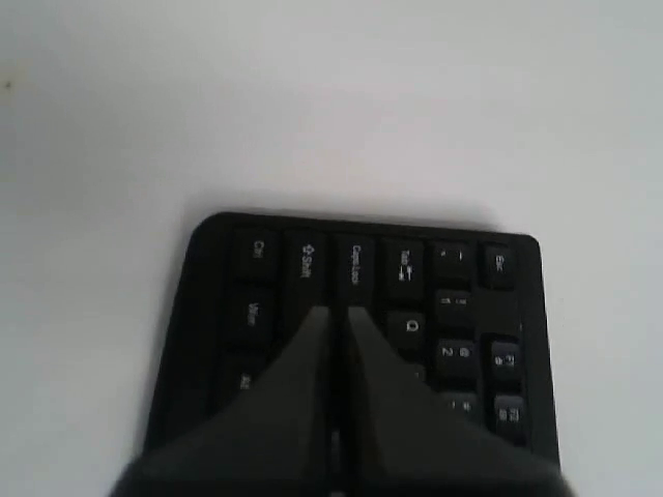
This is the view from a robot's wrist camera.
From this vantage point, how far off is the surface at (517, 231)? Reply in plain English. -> The surface at (517, 231) lies at roughly 230 millimetres from the camera.
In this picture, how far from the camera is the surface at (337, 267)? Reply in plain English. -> The camera depth at the surface at (337, 267) is 193 millimetres.
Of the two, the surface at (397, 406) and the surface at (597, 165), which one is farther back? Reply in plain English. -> Looking at the surface at (397, 406) and the surface at (597, 165), the one further back is the surface at (597, 165).
